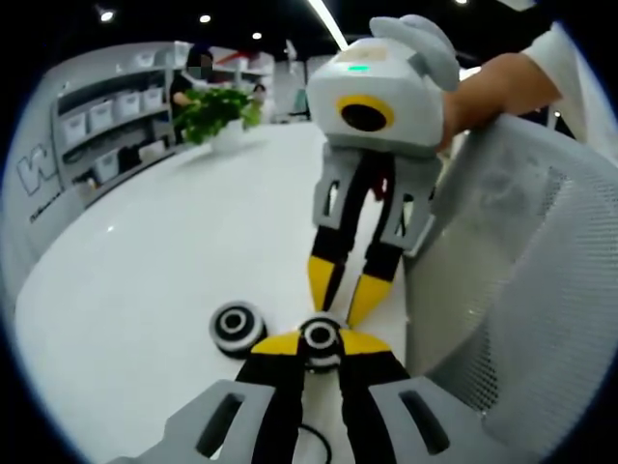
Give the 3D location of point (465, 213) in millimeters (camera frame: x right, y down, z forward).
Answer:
(149, -24, 162)

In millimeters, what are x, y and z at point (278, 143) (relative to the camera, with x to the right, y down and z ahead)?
(-149, -389, 779)

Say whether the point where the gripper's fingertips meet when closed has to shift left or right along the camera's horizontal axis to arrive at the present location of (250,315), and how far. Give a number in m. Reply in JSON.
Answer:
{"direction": "left", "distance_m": 0.051}

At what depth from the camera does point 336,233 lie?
0.466ft

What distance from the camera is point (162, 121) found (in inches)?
70.14

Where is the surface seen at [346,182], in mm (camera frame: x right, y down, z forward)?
(22, -39, 139)

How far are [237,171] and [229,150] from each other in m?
0.305

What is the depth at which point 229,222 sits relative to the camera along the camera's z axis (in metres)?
0.280

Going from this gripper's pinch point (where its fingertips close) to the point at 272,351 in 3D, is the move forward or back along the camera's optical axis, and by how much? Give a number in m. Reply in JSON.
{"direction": "back", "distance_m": 0.029}

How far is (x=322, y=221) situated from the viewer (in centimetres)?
14.6

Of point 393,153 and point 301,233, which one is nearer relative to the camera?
point 393,153

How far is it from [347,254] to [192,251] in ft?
0.646

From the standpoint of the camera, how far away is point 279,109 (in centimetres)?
404.9

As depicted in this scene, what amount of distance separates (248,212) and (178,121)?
24.91 inches

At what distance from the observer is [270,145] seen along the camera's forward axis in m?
0.759

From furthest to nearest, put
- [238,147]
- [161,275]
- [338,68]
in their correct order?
[238,147], [161,275], [338,68]

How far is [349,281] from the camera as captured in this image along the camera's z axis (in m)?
0.186

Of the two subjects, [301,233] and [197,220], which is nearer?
[301,233]

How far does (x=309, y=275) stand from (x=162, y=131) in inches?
116.25

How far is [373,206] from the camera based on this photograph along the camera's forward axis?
29.8cm

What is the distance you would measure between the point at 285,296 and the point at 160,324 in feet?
0.425

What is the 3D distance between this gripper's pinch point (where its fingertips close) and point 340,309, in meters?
0.049

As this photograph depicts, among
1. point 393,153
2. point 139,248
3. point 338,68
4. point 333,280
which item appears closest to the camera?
point 338,68

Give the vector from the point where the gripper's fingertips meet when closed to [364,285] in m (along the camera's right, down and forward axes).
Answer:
(0.029, -0.027, 0.013)

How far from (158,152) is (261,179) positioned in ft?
7.465

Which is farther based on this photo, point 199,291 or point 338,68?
point 199,291

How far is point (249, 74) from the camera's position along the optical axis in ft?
9.025
